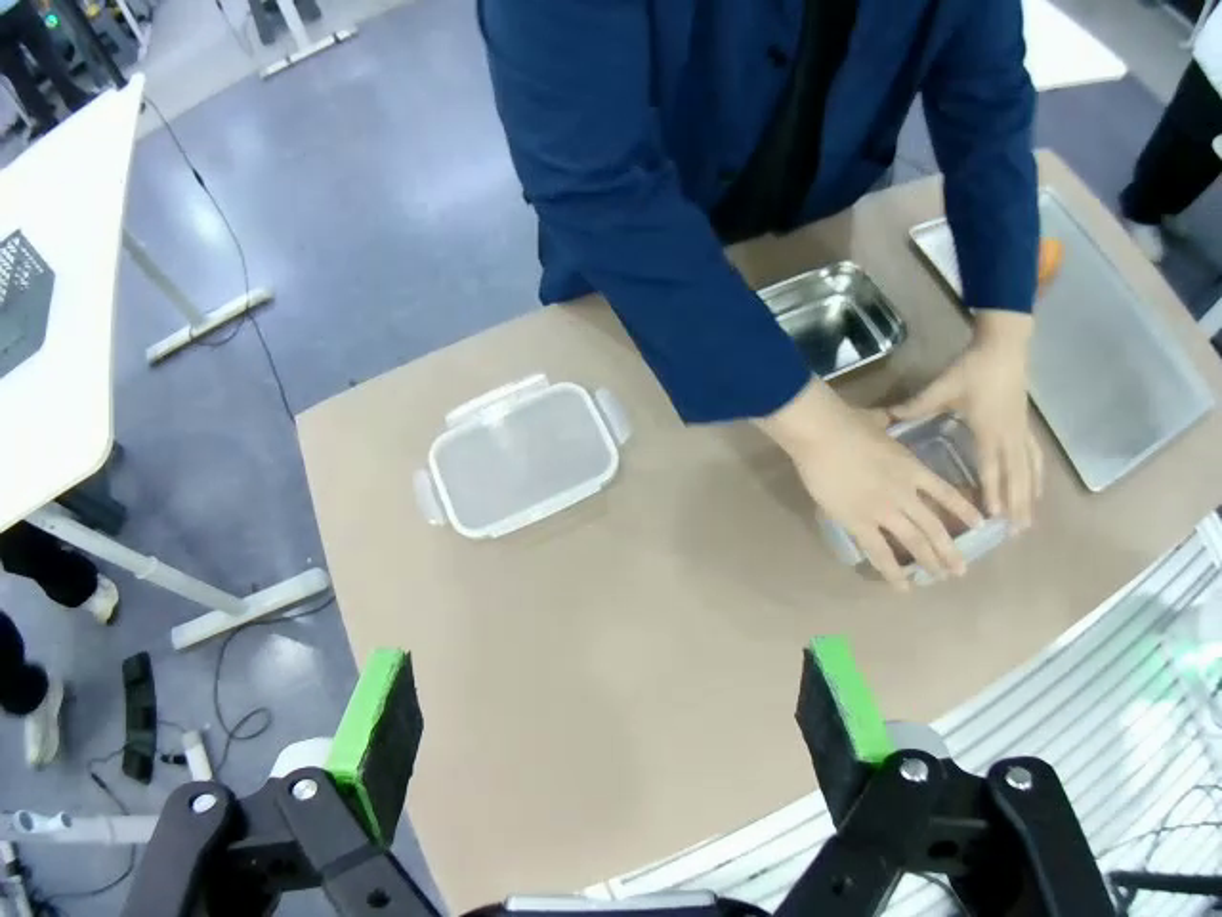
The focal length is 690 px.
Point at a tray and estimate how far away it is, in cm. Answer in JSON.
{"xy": [833, 310], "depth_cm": 77.4}
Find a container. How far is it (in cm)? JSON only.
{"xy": [940, 440], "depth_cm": 69.7}
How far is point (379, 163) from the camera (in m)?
2.206
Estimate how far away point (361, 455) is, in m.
0.741
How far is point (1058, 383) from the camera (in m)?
0.720
